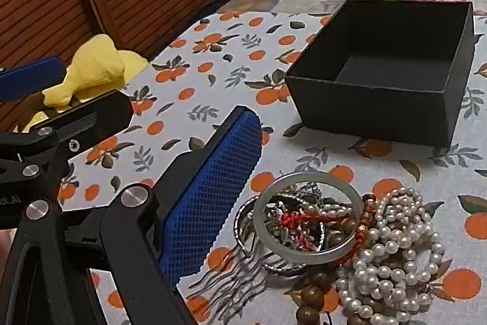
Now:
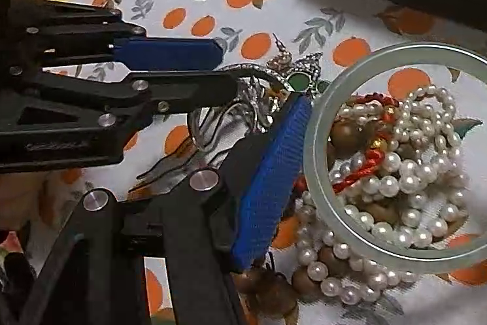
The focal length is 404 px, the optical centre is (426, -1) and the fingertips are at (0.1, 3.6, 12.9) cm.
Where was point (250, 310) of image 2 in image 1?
out of view
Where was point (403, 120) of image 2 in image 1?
[380, 210]
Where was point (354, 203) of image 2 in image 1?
[372, 264]
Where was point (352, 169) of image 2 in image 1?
[351, 245]
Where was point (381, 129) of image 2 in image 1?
[364, 217]
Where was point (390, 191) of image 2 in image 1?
[393, 249]
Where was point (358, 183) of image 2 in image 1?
[373, 250]
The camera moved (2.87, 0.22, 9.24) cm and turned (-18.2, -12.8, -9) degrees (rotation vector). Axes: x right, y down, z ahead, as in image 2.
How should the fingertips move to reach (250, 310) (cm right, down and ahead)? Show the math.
Match in image 1: out of view, so can't triangulate
Depth by eye ≈ 11.3 cm
Right of the camera ≈ -7.0 cm
Down from the camera ≈ 12.4 cm
Offset = (right, down, depth) - fingertips = (-7.0, 12.4, 11.3) - (0.1, 3.6, 12.9) = (-7.1, 8.8, -1.6) cm
Between the fingers? no
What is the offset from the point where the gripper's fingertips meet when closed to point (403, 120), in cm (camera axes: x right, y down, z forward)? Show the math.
Match in image 1: (380, 210)
Lens distortion: too large to triangulate
Depth by eye ≈ 16.0 cm
Right of the camera ≈ -1.0 cm
Down from the camera ≈ 5.0 cm
Offset = (right, down, depth) - fingertips = (-1.0, 5.0, 16.0) - (0.1, 3.6, 12.9) = (-1.1, 1.4, 3.1) cm
Between the fingers? no
